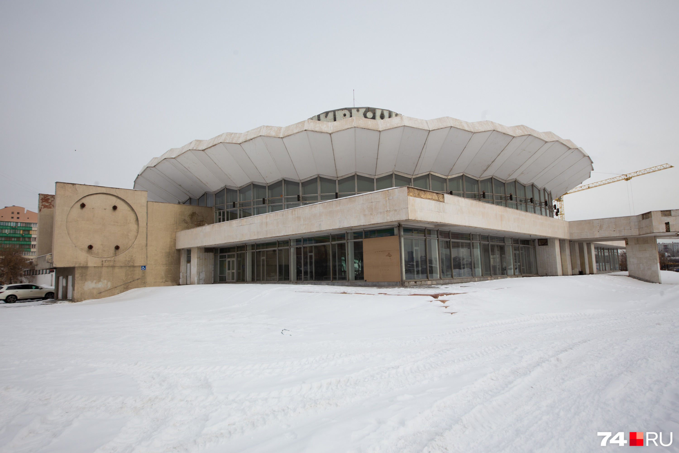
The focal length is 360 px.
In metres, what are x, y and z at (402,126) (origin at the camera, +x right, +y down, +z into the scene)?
(3.58, -5.74, 20.64)

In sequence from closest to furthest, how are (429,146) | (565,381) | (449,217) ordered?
(565,381) → (449,217) → (429,146)

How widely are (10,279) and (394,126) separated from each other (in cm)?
5572

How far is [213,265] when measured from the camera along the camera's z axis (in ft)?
96.5

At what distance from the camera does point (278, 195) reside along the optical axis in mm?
25969

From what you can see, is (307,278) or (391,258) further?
(307,278)

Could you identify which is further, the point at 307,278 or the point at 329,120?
the point at 329,120

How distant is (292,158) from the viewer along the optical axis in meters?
23.7

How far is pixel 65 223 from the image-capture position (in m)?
24.9

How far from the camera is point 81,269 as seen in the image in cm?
2528

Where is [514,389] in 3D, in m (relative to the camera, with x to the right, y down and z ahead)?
(2.25, 2.09, 4.65)

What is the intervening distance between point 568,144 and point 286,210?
20682 mm

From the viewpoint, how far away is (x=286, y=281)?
23.6 m

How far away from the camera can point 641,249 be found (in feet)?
83.8

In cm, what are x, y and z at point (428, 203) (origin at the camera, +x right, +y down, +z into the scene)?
(416, -109, 1681)

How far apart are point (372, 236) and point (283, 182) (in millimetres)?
9597

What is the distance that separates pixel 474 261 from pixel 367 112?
563 inches

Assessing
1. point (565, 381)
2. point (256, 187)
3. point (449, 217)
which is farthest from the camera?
point (256, 187)

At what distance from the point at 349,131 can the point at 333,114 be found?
348 inches

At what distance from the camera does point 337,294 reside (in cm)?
1530

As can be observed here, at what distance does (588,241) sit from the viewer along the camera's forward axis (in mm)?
30219

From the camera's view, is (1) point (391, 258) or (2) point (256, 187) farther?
(2) point (256, 187)

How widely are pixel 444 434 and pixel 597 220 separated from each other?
97.2 ft
